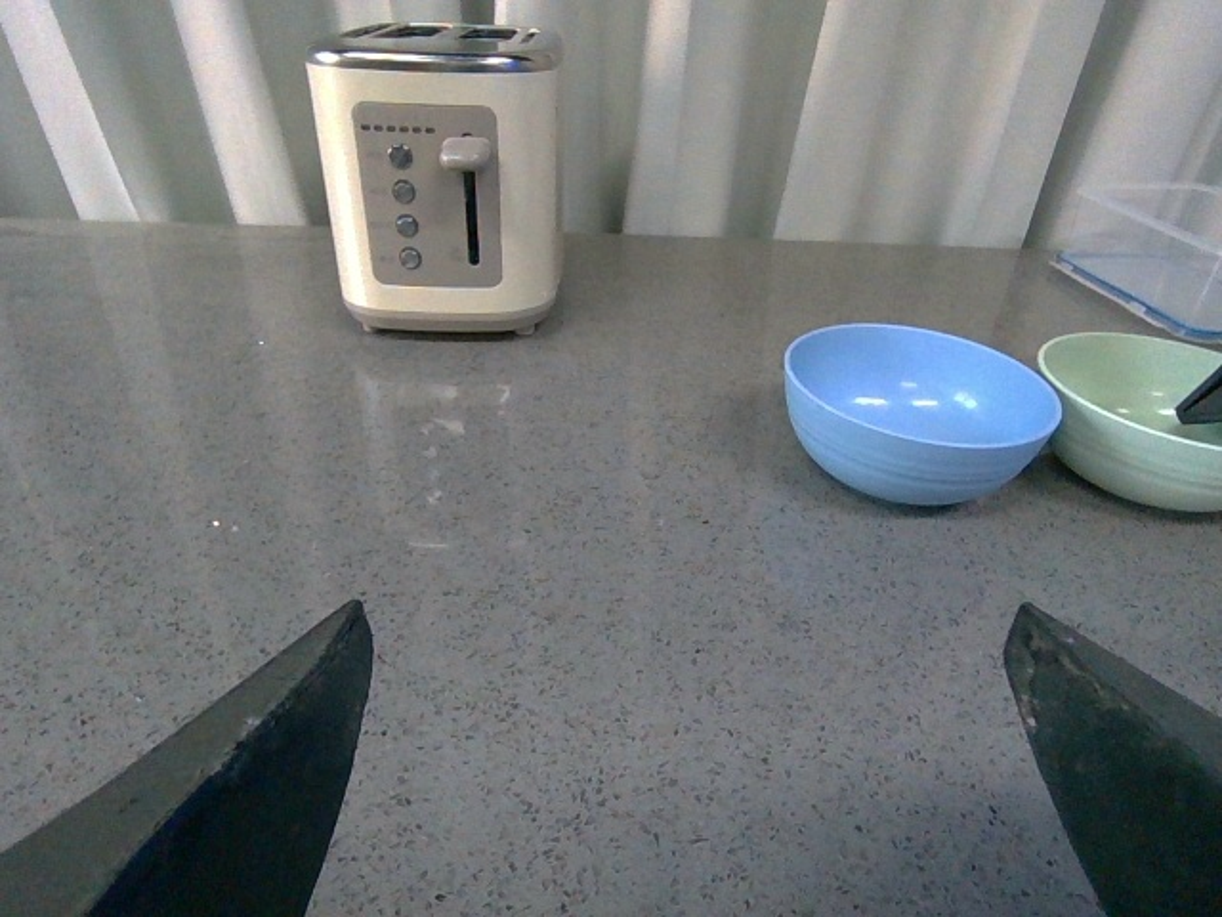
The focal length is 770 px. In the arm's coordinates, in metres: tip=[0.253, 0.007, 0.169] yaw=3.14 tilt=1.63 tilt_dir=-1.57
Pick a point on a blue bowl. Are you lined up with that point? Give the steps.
Blue bowl: pixel (921, 407)
Spot straight below the gripper: below the image
Gap right in the image ~ 0.176 m
Gap up in the image ~ 0.329 m
Image right, in the arm's axes = (cos(yaw), sin(yaw)) = (cos(3.14), sin(3.14)) = (-1.000, 0.002)
Image up, in the arm's axes = (-sin(yaw), cos(yaw)) = (-0.002, -1.000)
Move = gap right * image right + gap up * image up = 0.176 * (-1.000, 0.002) + 0.329 * (-0.002, -1.000) = (-0.177, -0.329) m
New position = tip + move = (0.253, 0.007) + (-0.177, -0.329) = (0.076, -0.322) m
Length of the move = sqrt((-0.177)**2 + (-0.329)**2) = 0.374 m
Lined up (within 0.02 m)? 0.374 >= 0.02, so no
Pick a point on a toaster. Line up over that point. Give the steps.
Toaster: pixel (442, 172)
Spot straight below the gripper: below the image
Gap right in the image ~ -0.110 m
Gap up in the image ~ 0.413 m
Image right, in the arm's axes = (cos(yaw), sin(yaw)) = (cos(3.14), sin(3.14)) = (-1.000, 0.002)
Image up, in the arm's axes = (-sin(yaw), cos(yaw)) = (-0.002, -1.000)
Move = gap right * image right + gap up * image up = -0.110 * (-1.000, 0.002) + 0.413 * (-0.002, -1.000) = (0.109, -0.413) m
New position = tip + move = (0.253, 0.007) + (0.109, -0.413) = (0.362, -0.406) m
Length of the move = sqrt(0.109**2 + (-0.413)**2) = 0.427 m
Lined up before moving (within 0.02 m)? 0.427 >= 0.02, so no
